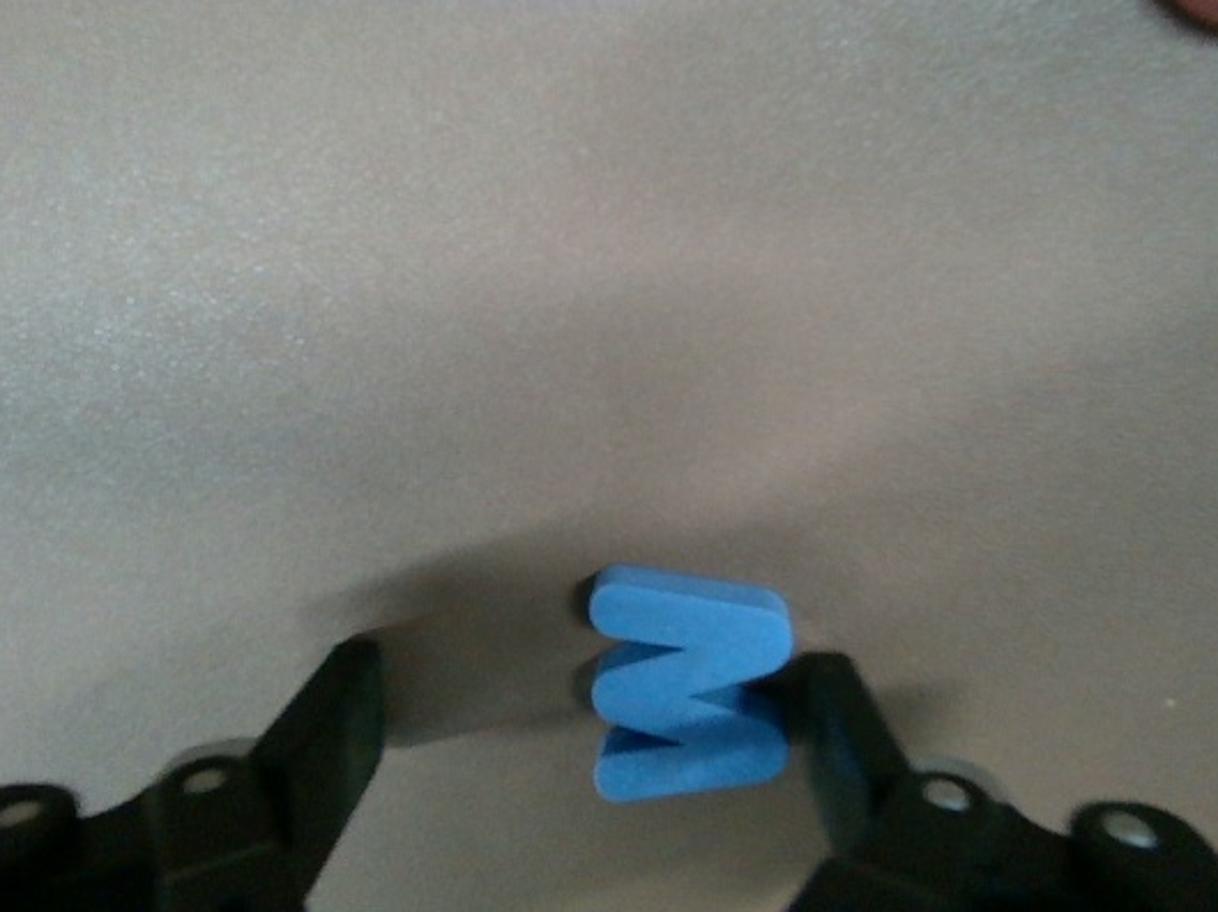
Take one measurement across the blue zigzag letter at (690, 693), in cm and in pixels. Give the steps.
Actual size ~ 3.5 cm
Opposite edges: (690, 576), (690, 791)
Size in the image = 791 - 576 = 215 px
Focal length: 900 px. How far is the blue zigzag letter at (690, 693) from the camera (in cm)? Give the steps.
Depth = focal length * actual size / size in the image = 900 * 3.5 / 215 = 14.7 cm
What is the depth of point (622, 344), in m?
0.135
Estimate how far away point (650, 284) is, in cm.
13.3
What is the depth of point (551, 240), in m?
0.132
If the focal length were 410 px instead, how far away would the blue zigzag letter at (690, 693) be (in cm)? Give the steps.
Depth = focal length * actual size / size in the image = 410 * 3.5 / 215 = 6.7 cm
